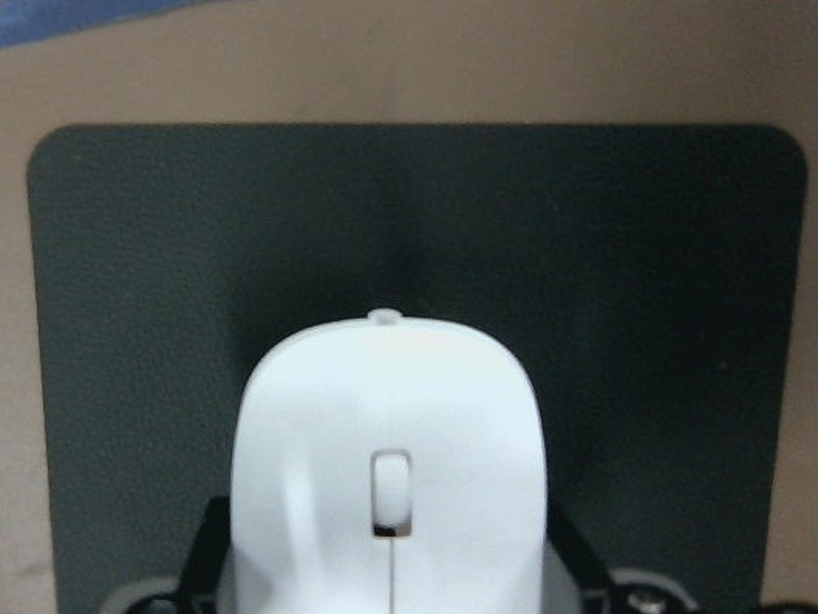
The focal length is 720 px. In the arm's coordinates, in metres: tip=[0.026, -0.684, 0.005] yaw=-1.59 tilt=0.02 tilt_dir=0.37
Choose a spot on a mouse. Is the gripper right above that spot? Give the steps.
Mouse: pixel (387, 426)
Going straight down, the gripper lands at: (379, 531)
Gap right in the image: about -0.001 m
Gap up in the image: about 0.035 m
Image right, in the arm's axes = (cos(yaw), sin(yaw)) = (cos(-1.59), sin(-1.59)) = (-0.019, -1.000)
Image up, in the arm's axes = (-sin(yaw), cos(yaw)) = (1.000, -0.019)
Move = gap right * image right + gap up * image up = -0.001 * (-0.019, -1.000) + 0.035 * (1.000, -0.019) = (0.035, 0.000) m
Target = tip + move = (0.026, -0.684) + (0.035, 0.000) = (0.061, -0.684) m
Distance to move = sqrt(0.035^2 + 0.000^2) = 0.035 m
Lined up (within 0.02 m)? 0.035 >= 0.02, so no
